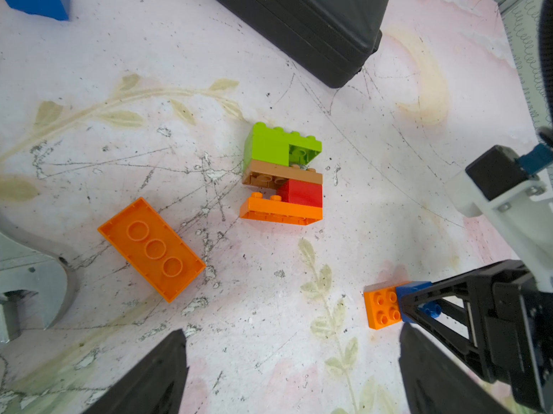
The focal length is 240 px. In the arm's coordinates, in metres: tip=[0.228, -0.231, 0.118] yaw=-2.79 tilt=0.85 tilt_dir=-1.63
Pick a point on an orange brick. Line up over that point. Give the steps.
Orange brick: pixel (152, 247)
Going straight down, the gripper lands at: (237, 314)
Offset right in the image ~ -0.064 m
Offset up in the image ~ 0.044 m
Image right, in the arm's axes = (cos(yaw), sin(yaw)) = (cos(-2.79), sin(-2.79)) = (-0.939, -0.344)
Image up, in the arm's axes = (-sin(yaw), cos(yaw)) = (0.344, -0.939)
Move = offset right * image right + offset up * image up = -0.064 * (-0.939, -0.344) + 0.044 * (0.344, -0.939) = (0.075, -0.019) m
Target = tip + move = (0.228, -0.231) + (0.075, -0.019) = (0.303, -0.250) m
Distance to move = sqrt(0.075**2 + (-0.019)**2) = 0.077 m
Lined up already (within 0.02 m)? 0.077 >= 0.02, so no
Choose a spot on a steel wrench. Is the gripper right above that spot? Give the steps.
Steel wrench: pixel (12, 267)
Going straight down, the gripper lands at: (237, 314)
Offset right in the image ~ -0.130 m
Offset up in the image ~ 0.029 m
Image right, in the arm's axes = (cos(yaw), sin(yaw)) = (cos(-2.79), sin(-2.79)) = (-0.939, -0.344)
Image up, in the arm's axes = (-sin(yaw), cos(yaw)) = (0.344, -0.939)
Move = offset right * image right + offset up * image up = -0.130 * (-0.939, -0.344) + 0.029 * (0.344, -0.939) = (0.132, 0.017) m
Target = tip + move = (0.228, -0.231) + (0.132, 0.017) = (0.360, -0.214) m
Distance to move = sqrt(0.132**2 + 0.017**2) = 0.133 m
Lined up (within 0.02 m)? 0.133 >= 0.02, so no
